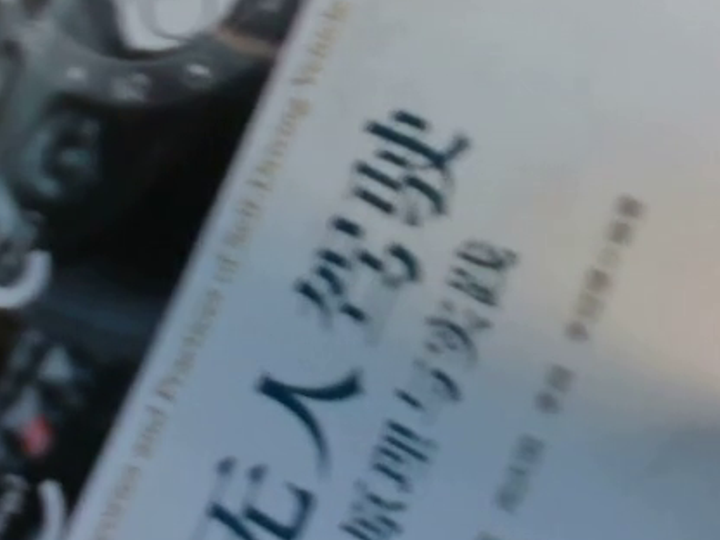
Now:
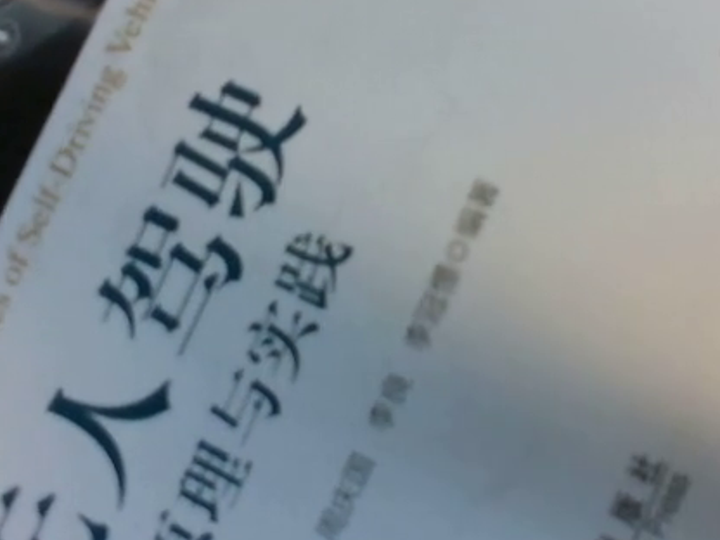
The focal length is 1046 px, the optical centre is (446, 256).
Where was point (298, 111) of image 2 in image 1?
[462, 135]
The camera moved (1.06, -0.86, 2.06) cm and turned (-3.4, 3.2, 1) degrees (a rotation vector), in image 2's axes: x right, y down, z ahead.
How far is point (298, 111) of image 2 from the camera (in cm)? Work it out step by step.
Same point in image 1: (462, 135)
Lens distortion: small
With the camera's turn undone = (462, 135) rotated by (3.4, -3.2, -1) degrees = (401, 72)
Parallax in x = 401 - 298 = 103 px
Pixels from centre = 401 - 446 = -45 px
Depth = (focal length * move right - pixels from centre * move ahead) / parallax = (1046 * 1.06 - (-45) * 2.06) / 103 = (1108.76 - (-92.7)) / 103 = 1201.46 / 103 = 11.7 cm
